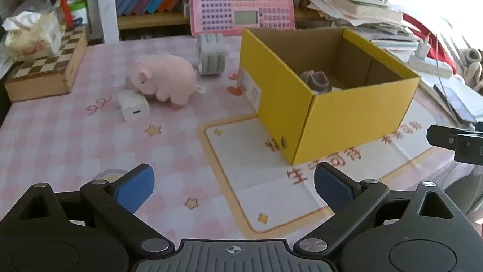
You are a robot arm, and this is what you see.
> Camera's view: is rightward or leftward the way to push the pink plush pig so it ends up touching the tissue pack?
leftward
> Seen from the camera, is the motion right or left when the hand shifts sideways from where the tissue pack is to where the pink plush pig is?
right
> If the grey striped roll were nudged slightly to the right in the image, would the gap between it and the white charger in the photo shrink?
no
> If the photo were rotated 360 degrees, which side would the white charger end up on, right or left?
left
